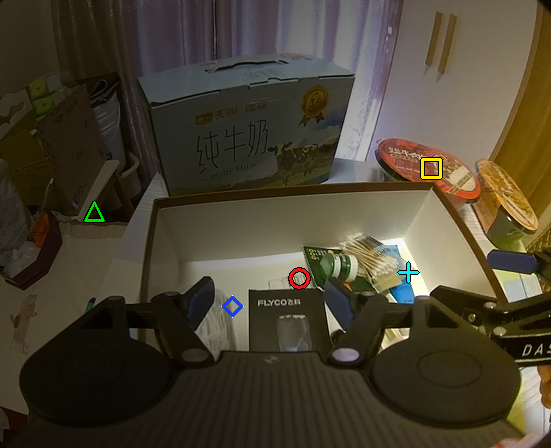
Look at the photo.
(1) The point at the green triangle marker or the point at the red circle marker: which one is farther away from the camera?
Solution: point at the green triangle marker
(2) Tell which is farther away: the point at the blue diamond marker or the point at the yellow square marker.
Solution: point at the yellow square marker
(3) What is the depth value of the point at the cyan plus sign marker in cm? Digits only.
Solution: 28.3
